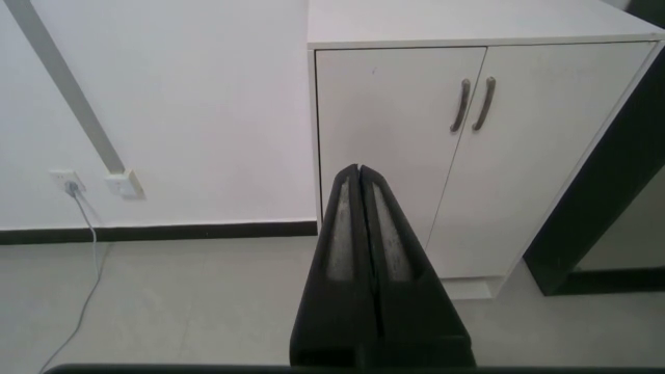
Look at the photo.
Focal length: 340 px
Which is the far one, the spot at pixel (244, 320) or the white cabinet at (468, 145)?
the spot at pixel (244, 320)
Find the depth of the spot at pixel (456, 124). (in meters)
0.550 m
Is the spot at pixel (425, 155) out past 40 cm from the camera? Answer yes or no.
yes
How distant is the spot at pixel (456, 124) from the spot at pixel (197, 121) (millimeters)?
615 mm
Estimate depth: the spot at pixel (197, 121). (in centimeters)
84.7 cm
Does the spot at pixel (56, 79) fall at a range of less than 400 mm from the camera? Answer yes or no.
no
